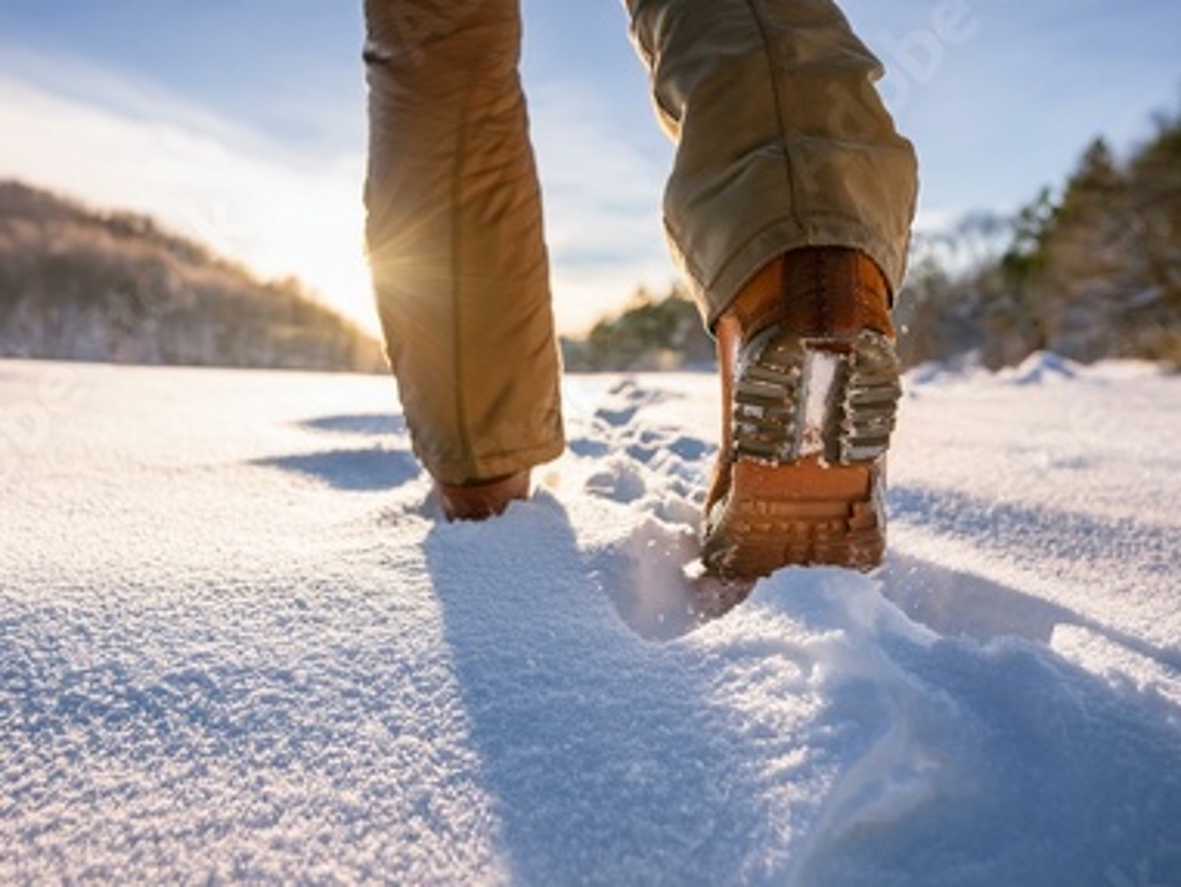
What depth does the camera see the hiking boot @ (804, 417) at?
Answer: around 53.9 centimetres
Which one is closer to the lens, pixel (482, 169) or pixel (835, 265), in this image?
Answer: pixel (835, 265)
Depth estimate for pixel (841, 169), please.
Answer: around 56.0 centimetres
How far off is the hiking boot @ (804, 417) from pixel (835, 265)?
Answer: around 8.8 centimetres
